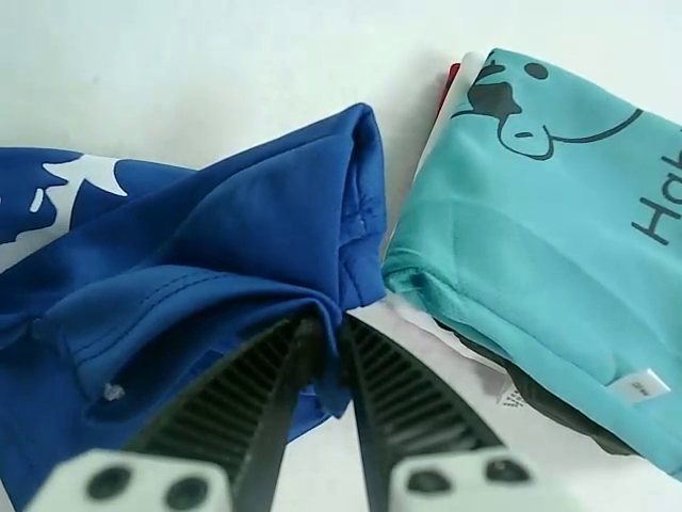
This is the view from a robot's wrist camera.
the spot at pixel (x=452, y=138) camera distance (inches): 8.0
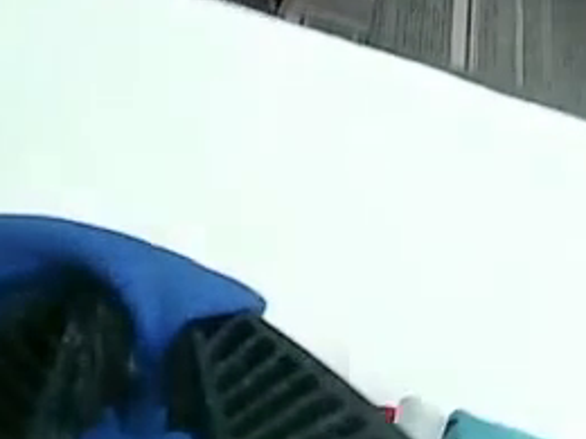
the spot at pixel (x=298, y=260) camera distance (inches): 12.8
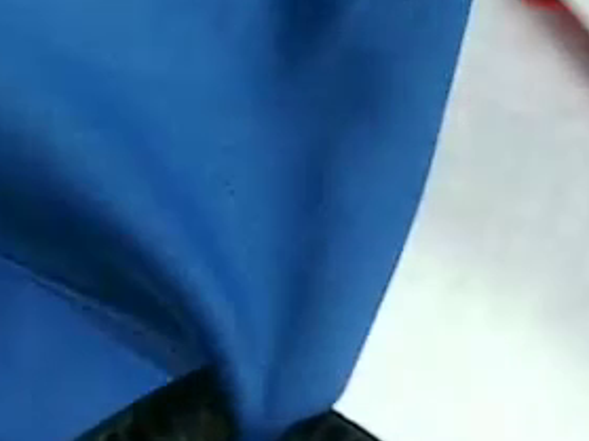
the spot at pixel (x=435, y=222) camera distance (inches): 8.3
